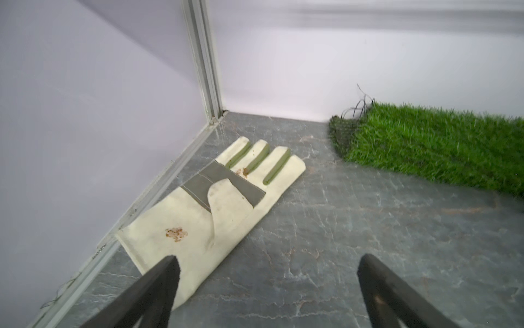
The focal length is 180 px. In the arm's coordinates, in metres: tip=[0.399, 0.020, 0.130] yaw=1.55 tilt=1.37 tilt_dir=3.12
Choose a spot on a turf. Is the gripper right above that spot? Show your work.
Turf: pixel (461, 148)
Going straight down, the gripper lands at: (264, 327)
Offset right in the image ≈ 0.293 m
Offset up in the image ≈ 0.184 m
Image right, in the arm's axes = (cos(yaw), sin(yaw)) = (cos(1.55), sin(1.55)) = (0.021, 1.000)
Image up, in the arm's axes = (-sin(yaw), cos(yaw)) = (-1.000, 0.021)
Move = offset right × image right + offset up × image up = 0.293 × (0.021, 1.000) + 0.184 × (-1.000, 0.021) = (-0.178, 0.297) m
Goal = tip + move = (0.399, 0.020) + (-0.178, 0.297) = (0.221, 0.317) m
Distance to move = √((-0.178)² + 0.297²) = 0.346 m
Lined up (within 0.02 m)? 0.346 ≥ 0.02, so no
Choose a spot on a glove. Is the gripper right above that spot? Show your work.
Glove: pixel (197, 223)
Going straight down, the gripper lands at: (264, 327)
Offset right in the image ≈ -0.088 m
Offset up in the image ≈ 0.097 m
Image right, in the arm's axes = (cos(yaw), sin(yaw)) = (cos(1.55), sin(1.55)) = (0.021, 1.000)
Image up, in the arm's axes = (-sin(yaw), cos(yaw)) = (-1.000, 0.021)
Move = offset right × image right + offset up × image up = -0.088 × (0.021, 1.000) + 0.097 × (-1.000, 0.021) = (-0.099, -0.086) m
Goal = tip + move = (0.399, 0.020) + (-0.099, -0.086) = (0.300, -0.066) m
Distance to move = √((-0.099)² + (-0.086)²) = 0.131 m
Lined up (within 0.02 m)? 0.131 ≥ 0.02, so no
